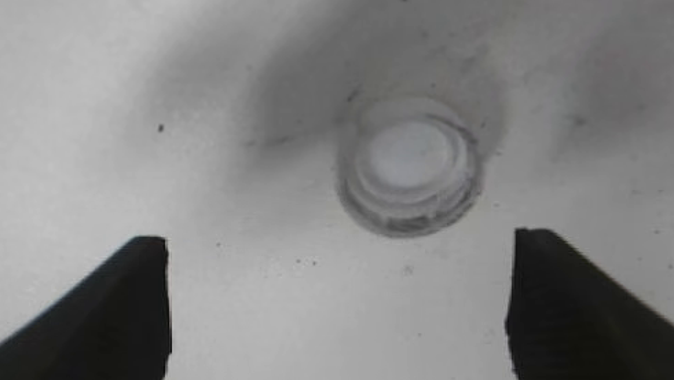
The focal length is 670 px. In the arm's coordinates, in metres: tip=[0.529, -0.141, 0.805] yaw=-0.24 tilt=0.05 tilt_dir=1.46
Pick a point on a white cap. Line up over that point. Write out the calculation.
White cap: at (410, 167)
Going straight down, the gripper lands at: (343, 208)
Gap right in the image ~ 0.014 m
Gap up in the image ~ 0.011 m
Image right, in the arm's axes = (cos(yaw), sin(yaw)) = (cos(-0.24), sin(-0.24)) = (0.971, -0.238)
Image up, in the arm's axes = (-sin(yaw), cos(yaw)) = (0.238, 0.971)
Move = gap right * image right + gap up * image up = 0.014 * (0.971, -0.238) + 0.011 * (0.238, 0.971) = (0.016, 0.007) m
Target = tip + move = (0.529, -0.141) + (0.016, 0.007) = (0.545, -0.134) m
Length of the move = sqrt(0.016**2 + 0.007**2) = 0.017 m
Lined up before the move (within 0.02 m)? 0.017 < 0.02, so yes
